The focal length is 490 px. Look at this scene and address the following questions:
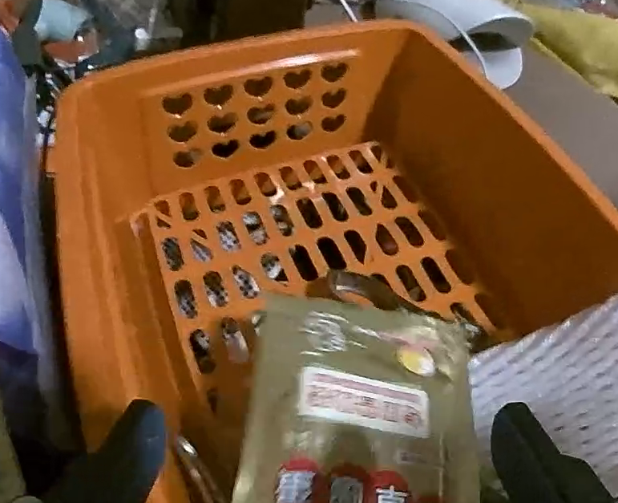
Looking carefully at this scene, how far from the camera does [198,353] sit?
0.238m

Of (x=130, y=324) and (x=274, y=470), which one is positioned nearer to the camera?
(x=274, y=470)

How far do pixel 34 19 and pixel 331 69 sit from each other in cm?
46.3

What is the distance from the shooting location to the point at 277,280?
0.870 ft

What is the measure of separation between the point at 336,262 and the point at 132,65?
0.165m

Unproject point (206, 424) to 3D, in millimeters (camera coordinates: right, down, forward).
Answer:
(-46, 77, 208)

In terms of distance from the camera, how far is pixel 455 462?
15.2cm

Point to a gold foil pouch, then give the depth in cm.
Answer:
(356, 465), 14.5 cm

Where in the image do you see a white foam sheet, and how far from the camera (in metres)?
[588, 401], 0.165 metres

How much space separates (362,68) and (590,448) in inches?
10.30

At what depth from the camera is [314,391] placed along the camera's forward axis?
161 millimetres

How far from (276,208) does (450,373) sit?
158mm

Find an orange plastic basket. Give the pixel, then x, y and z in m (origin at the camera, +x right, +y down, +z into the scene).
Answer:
(492, 144), at (0.101, -0.060, 0.256)

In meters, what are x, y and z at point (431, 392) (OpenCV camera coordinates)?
(0.044, 0.050, 0.168)

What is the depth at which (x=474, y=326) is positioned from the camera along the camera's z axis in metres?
0.246

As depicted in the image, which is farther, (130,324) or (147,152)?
(147,152)

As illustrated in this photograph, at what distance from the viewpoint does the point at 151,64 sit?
260 mm

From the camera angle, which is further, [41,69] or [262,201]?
[41,69]

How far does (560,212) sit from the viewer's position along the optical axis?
0.220 metres

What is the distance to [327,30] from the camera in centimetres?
29.0
